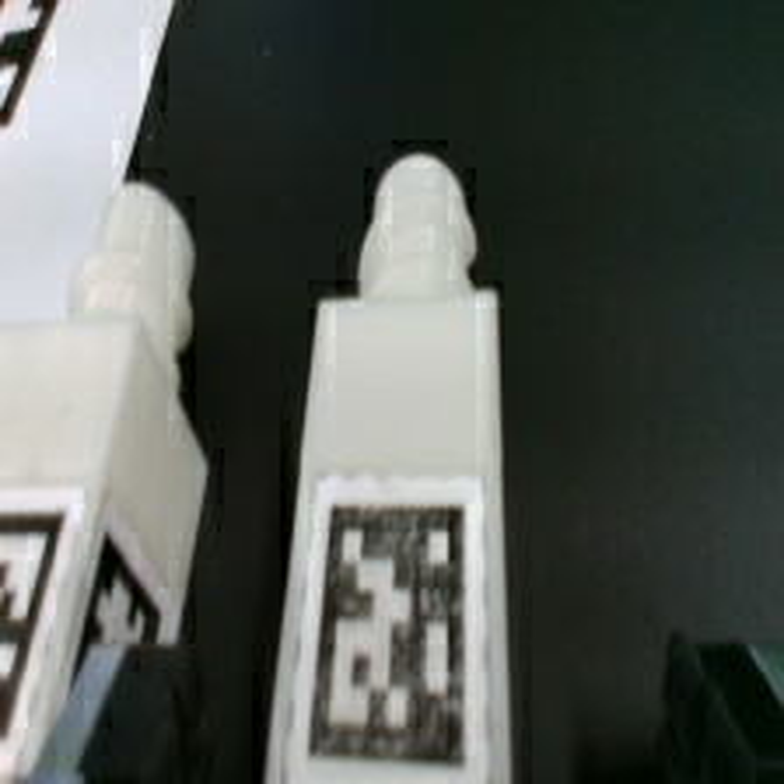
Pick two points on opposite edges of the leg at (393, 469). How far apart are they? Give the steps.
Real span: about 2.8 cm
Opposite edges: (302, 469), (498, 469)
Span in the image = 498 - 302 = 196 px
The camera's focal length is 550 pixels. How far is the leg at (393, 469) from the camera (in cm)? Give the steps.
Depth = focal length * real span / span in the image = 550 * 2.8 / 196 = 7.9 cm
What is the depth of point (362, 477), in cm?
7.9
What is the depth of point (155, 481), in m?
0.100
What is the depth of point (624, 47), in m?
0.151
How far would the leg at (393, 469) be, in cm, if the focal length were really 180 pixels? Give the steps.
Depth = focal length * real span / span in the image = 180 * 2.8 / 196 = 2.6 cm
